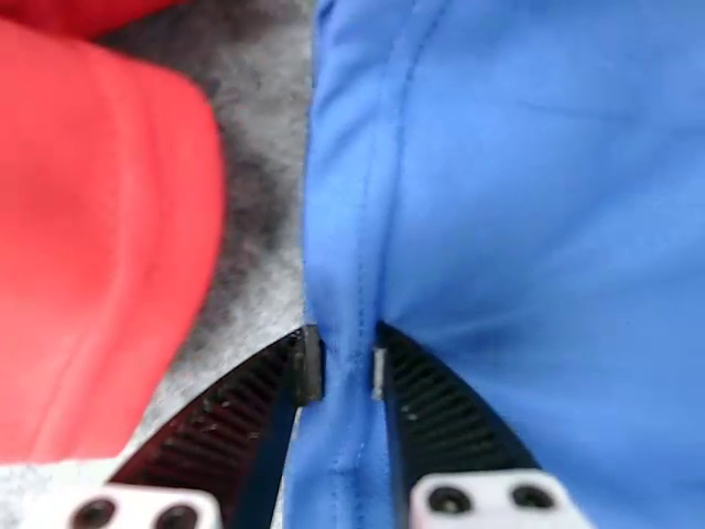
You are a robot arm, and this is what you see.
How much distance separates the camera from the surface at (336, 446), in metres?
0.125 m or so.
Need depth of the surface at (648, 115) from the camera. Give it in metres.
It's 0.102 m away.
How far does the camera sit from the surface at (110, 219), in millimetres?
65 mm or so.
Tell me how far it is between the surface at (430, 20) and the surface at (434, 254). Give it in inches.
My estimate is 1.8 in.
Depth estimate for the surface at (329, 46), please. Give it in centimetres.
The depth is 9.5 cm.
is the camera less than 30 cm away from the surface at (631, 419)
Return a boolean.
True
